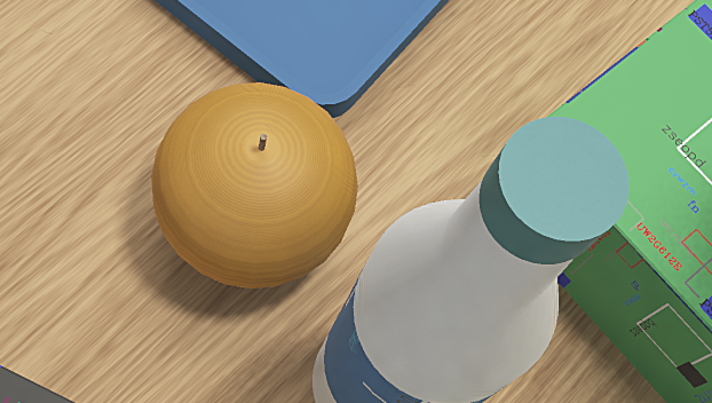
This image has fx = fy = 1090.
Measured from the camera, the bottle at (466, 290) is 28.5 centimetres away.
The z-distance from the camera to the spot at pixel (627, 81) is 44.4 centimetres.
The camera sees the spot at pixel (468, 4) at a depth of 53.1 centimetres.
